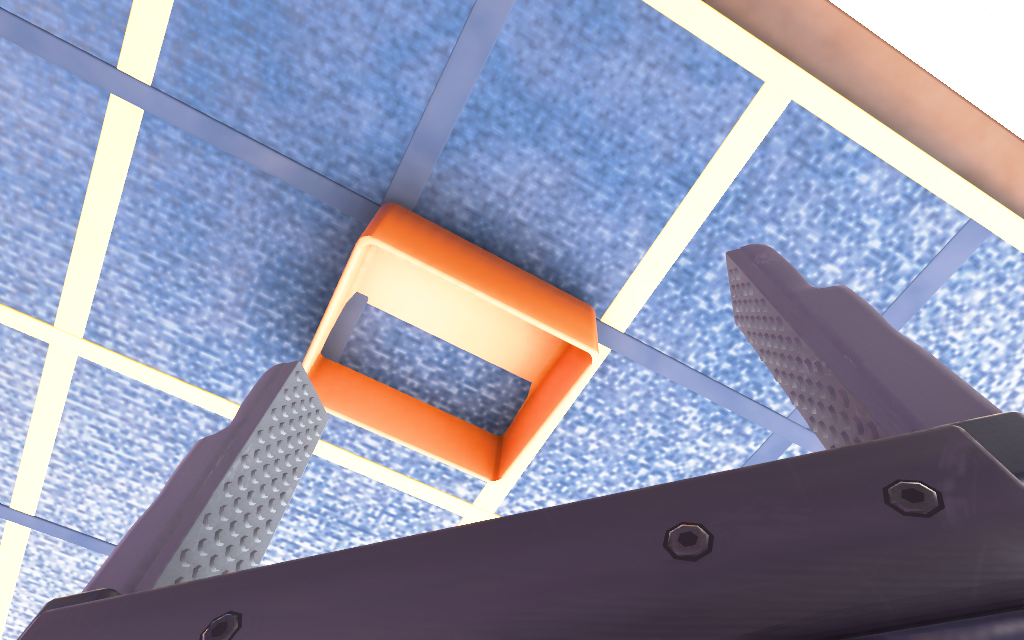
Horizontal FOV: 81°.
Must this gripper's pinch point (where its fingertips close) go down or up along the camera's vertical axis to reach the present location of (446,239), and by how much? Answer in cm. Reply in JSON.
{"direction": "up", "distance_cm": 4.9}

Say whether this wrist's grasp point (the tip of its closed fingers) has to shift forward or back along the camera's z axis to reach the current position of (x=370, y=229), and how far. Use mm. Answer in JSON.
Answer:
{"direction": "forward", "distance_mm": 143}

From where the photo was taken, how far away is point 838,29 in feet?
1.006

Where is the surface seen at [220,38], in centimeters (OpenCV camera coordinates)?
(-14.7, -14.1, 30.2)

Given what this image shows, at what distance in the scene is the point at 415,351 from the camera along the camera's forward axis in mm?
380

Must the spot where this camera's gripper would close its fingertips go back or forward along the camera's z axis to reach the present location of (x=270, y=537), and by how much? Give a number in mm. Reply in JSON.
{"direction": "back", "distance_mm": 28}

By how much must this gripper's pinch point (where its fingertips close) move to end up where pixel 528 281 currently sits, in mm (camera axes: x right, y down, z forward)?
(9, -27, 183)

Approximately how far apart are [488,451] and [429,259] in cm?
14.9

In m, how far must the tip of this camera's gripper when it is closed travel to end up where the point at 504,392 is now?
0.241

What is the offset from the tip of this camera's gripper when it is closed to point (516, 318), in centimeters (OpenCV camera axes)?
(0.3, -0.6, 20.8)

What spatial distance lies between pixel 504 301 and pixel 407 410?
119 mm

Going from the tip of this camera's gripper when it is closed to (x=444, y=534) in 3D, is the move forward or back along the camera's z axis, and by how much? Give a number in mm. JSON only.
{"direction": "back", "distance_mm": 88}

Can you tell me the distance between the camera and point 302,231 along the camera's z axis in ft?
1.135

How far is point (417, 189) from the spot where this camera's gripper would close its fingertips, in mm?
201

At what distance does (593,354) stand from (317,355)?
169 mm

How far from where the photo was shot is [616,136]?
0.321 m

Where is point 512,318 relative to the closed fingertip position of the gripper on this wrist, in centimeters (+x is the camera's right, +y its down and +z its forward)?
(0.0, -0.6, 20.8)

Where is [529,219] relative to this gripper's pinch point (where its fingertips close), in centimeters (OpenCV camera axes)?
(1.0, -6.2, 18.6)

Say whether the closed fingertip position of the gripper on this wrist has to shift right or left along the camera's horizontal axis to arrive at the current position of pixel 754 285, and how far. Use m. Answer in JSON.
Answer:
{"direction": "right", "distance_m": 0.051}

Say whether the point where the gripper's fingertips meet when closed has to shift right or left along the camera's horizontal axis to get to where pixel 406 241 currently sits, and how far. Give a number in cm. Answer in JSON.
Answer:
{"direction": "left", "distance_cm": 5.4}
